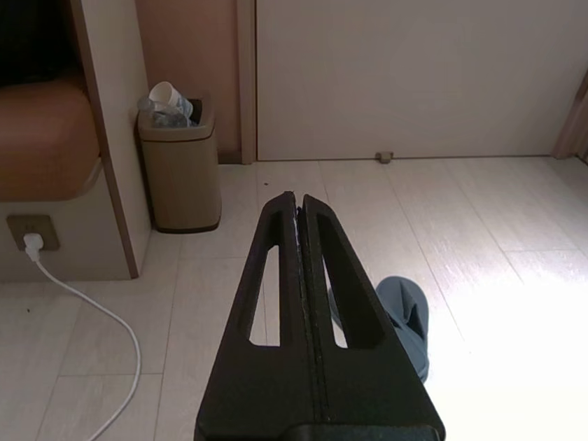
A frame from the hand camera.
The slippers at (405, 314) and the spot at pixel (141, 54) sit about 85.0 centimetres from each other.
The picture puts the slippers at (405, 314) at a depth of 92.9 centimetres.
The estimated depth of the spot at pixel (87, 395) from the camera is 78.0 centimetres.
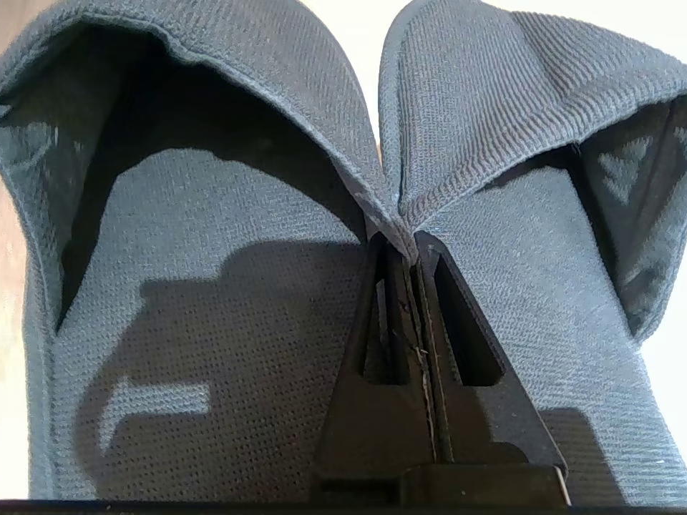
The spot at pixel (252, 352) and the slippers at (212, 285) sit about 2.1 centimetres from each other.
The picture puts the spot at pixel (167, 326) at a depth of 11.7 centimetres.
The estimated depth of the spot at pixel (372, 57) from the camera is 45.7 centimetres.
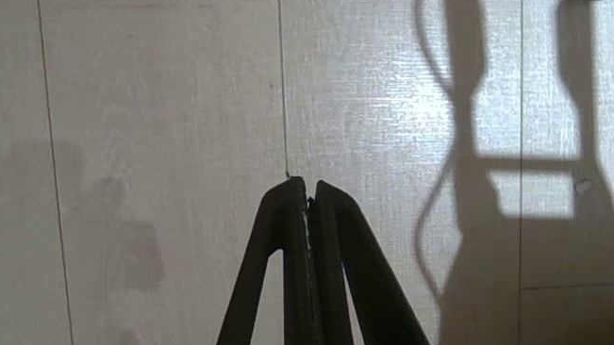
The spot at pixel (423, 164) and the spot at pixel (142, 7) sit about 26.5 centimetres from each other.
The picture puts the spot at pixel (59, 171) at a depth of 50.6 centimetres.
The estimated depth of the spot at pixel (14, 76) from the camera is 49.8 centimetres.
